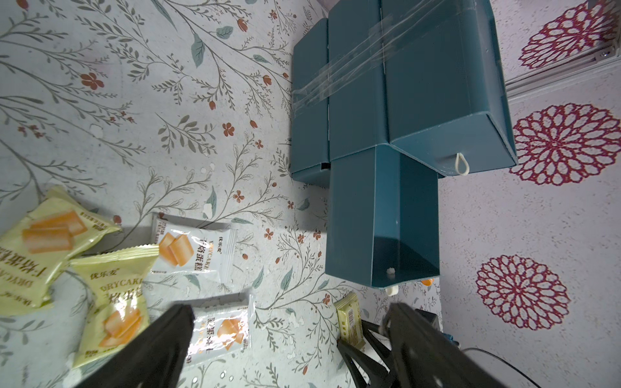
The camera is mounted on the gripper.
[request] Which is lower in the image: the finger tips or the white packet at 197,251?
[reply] In the image, the finger tips appear lower than the white packet at 197,251.
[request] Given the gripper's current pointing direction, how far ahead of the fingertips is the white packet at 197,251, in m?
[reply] I'd say 0.103 metres.
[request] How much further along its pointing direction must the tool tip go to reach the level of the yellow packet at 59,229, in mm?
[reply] 64 millimetres.
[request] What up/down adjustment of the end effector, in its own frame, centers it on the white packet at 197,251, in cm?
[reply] It's 5.6 centimetres down in the gripper's frame.
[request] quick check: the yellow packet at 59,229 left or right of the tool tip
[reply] The yellow packet at 59,229? left.
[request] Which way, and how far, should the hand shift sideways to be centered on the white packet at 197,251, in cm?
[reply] Should be 9.6 centimetres to the left.
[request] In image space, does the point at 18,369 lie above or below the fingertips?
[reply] The point at 18,369 appears below the fingertips in the picture.
